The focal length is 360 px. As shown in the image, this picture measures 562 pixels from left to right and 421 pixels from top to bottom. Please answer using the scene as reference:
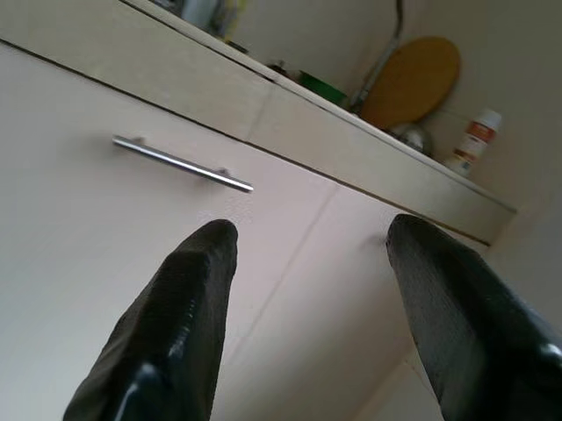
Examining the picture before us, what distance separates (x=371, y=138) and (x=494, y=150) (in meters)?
0.394

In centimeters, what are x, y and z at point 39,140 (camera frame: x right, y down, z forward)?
(-22.3, -5.9, 32.5)

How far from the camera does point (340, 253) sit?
52.5cm

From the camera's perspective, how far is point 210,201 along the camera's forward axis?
41.1cm

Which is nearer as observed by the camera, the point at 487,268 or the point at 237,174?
the point at 487,268

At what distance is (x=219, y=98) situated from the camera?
0.357 m

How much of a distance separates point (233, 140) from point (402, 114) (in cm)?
60.1

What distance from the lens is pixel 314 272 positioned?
526 mm

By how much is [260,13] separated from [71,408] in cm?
91.8

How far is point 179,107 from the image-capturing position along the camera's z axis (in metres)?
0.348

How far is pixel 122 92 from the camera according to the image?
32.8 centimetres

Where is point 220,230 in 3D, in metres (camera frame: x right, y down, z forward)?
(-0.015, 0.007, 0.091)

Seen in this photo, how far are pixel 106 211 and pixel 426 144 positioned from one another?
657 mm

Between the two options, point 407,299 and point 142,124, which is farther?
point 142,124

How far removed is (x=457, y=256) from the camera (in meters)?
0.073

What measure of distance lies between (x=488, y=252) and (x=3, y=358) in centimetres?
75.8

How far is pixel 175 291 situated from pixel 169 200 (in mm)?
347

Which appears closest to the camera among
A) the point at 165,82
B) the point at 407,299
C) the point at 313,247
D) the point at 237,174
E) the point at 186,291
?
the point at 186,291

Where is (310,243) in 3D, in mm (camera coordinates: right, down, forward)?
(41, 54, 496)

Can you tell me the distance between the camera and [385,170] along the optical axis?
1.561ft

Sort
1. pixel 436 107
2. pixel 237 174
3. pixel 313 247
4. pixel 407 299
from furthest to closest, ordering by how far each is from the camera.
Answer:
1. pixel 436 107
2. pixel 313 247
3. pixel 237 174
4. pixel 407 299

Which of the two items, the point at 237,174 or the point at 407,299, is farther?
the point at 237,174

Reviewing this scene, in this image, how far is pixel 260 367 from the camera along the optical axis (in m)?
0.592
